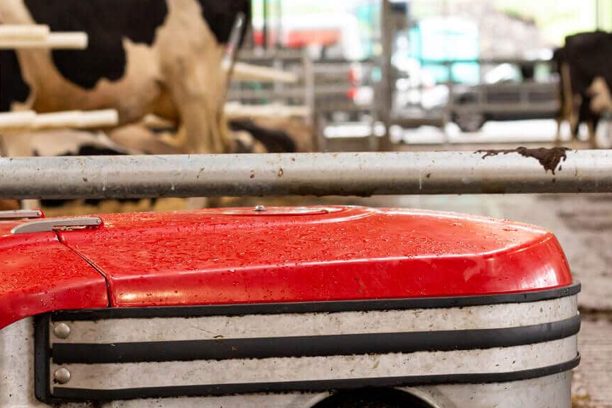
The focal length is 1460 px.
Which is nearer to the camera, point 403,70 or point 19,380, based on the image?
point 19,380

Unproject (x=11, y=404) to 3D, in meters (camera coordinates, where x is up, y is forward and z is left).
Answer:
(-0.34, 2.44, 0.50)

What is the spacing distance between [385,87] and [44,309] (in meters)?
16.7

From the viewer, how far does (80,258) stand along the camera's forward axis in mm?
2527

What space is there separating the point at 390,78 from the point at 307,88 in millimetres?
1519

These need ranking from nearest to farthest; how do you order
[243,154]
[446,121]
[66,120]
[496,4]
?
[243,154] < [66,120] < [446,121] < [496,4]

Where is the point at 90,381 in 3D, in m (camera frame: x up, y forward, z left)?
(-0.30, 2.45, 0.37)

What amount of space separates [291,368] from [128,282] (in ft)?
1.07

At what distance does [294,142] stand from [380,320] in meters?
11.4

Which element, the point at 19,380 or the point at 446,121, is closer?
the point at 19,380

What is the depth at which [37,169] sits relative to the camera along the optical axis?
2281 mm

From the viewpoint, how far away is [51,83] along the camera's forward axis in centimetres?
989

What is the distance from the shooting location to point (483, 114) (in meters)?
21.4

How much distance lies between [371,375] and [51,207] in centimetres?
785

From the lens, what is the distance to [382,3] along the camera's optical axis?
752 inches

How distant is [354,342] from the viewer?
2.57 metres

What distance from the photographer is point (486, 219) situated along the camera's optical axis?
3133 mm

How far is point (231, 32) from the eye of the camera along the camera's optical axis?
1102 centimetres

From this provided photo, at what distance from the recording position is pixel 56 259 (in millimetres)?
2517

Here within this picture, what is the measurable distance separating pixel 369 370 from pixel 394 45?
18777 millimetres

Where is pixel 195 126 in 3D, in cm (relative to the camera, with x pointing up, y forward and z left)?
(57, 1070, 81)

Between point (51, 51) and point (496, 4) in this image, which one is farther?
point (496, 4)

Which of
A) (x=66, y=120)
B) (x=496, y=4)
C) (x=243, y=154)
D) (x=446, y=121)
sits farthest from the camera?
(x=496, y=4)
